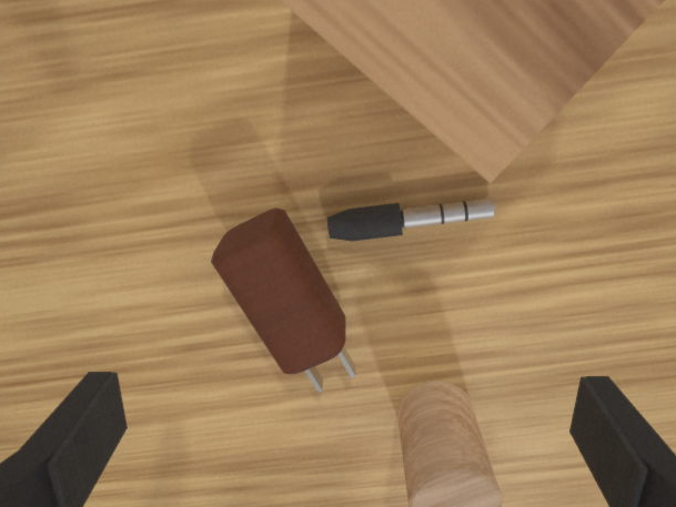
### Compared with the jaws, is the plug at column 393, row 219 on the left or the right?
right

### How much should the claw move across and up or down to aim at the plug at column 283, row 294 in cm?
1.9cm left and 0.9cm up

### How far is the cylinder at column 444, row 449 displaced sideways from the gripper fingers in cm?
3.0cm right

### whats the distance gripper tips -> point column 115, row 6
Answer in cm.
roughly 12.7cm

